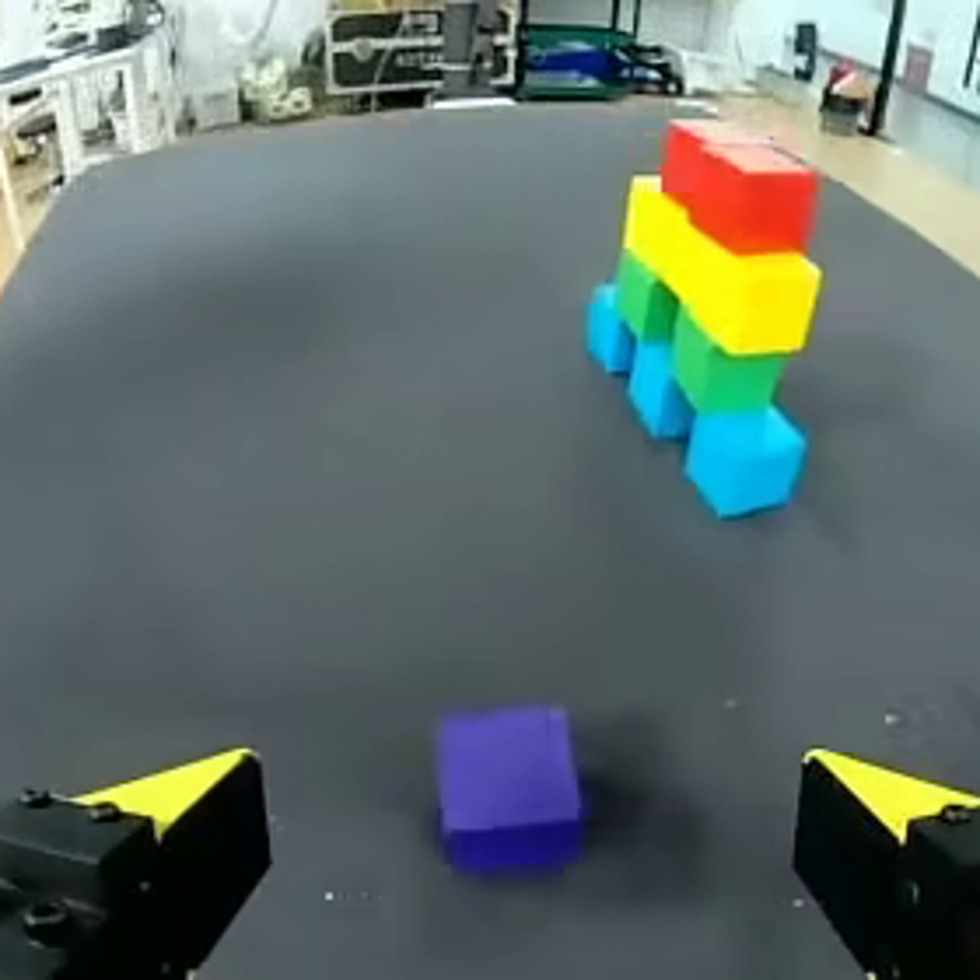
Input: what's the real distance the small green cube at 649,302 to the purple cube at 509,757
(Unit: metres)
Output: 0.189 metres
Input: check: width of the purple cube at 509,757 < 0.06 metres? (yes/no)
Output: Yes
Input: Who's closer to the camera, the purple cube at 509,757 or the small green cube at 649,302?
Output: The purple cube
